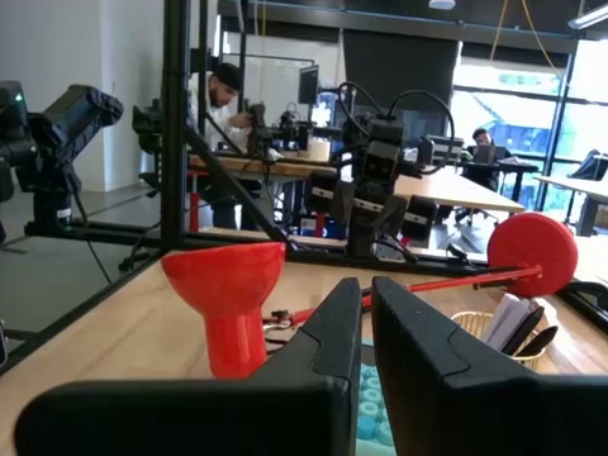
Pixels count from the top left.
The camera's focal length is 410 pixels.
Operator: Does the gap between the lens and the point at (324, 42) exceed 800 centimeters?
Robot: No.
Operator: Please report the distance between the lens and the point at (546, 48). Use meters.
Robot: 4.466
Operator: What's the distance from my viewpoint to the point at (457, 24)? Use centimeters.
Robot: 447.6
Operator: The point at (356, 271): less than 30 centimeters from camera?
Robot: No.
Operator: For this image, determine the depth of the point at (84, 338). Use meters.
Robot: 0.475
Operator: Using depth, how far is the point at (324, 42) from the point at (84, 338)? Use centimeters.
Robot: 483.4
